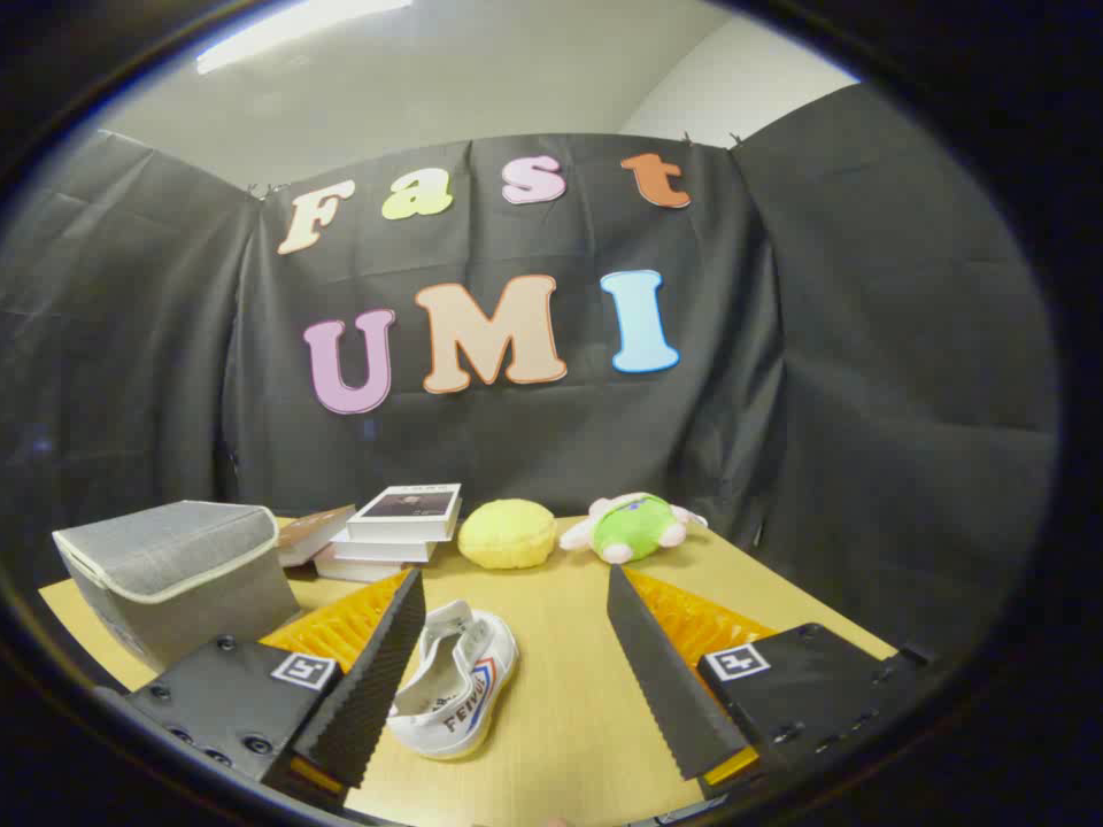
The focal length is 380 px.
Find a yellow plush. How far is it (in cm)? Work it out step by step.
Location: (508, 532)
Edges: (460, 533), (555, 533)
Size in the image = 555 - 460 = 95 px
True size ≈ 15.6 cm
Depth = focal length × true size / size in the image = 380 × 15.6 / 95 = 62.4 cm
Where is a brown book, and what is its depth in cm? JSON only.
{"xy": [309, 530], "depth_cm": 62.6}
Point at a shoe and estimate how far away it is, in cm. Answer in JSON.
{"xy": [462, 698], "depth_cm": 21.4}
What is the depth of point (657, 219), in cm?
93.7
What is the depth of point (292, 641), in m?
0.078
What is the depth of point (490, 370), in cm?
103.1
